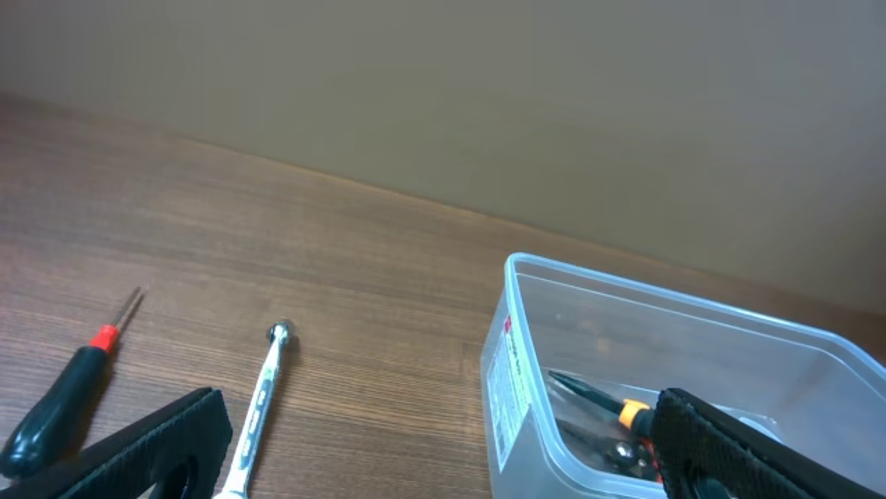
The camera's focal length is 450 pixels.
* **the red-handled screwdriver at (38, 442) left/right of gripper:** left
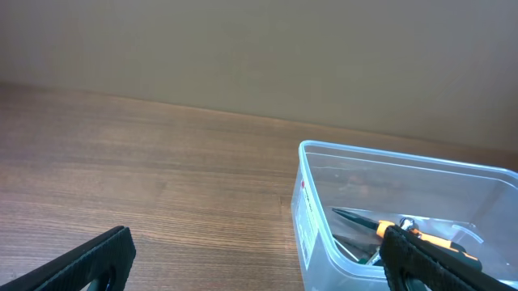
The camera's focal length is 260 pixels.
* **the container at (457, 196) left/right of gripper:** right
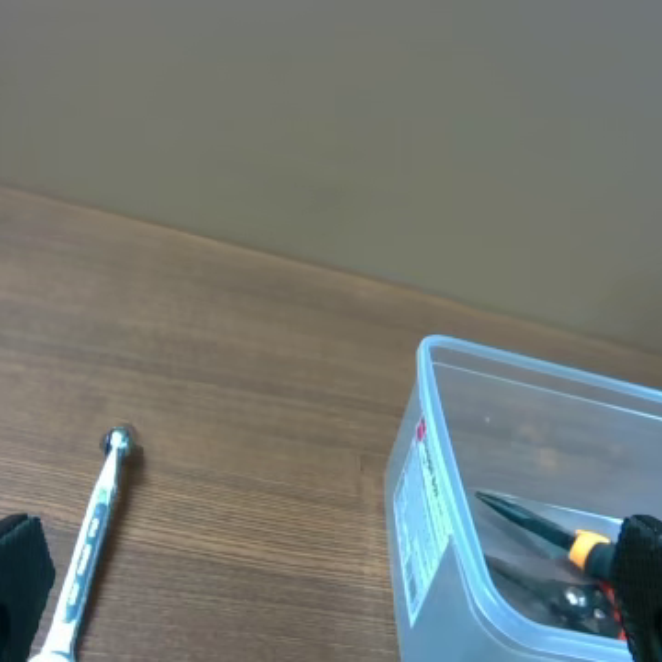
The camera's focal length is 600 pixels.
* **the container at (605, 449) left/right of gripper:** right
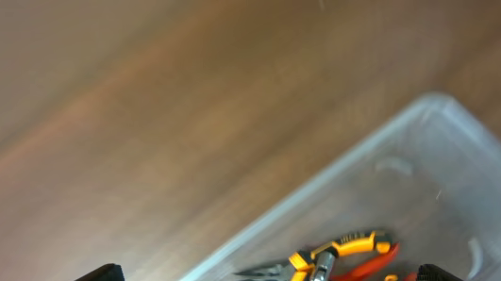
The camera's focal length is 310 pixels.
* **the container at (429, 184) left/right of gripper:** right
